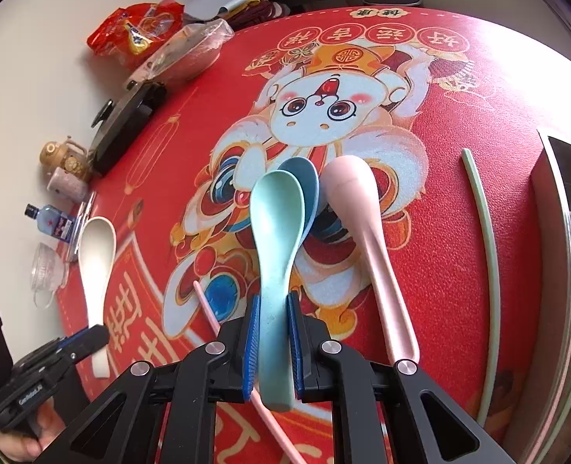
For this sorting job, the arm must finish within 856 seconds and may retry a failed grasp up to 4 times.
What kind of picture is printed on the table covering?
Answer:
It has a cartoon animal character with big round eyes.
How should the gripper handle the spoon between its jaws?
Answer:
Keep a gentle, steady grip on the handle and lift it slowly so it doesn't slip or drag the spoon beneath it.
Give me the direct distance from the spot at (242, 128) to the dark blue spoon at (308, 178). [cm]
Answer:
13.2
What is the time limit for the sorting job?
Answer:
The time limit is 856 seconds.
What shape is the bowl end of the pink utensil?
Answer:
It is a rounded oval.
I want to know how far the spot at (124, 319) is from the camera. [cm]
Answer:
22.2
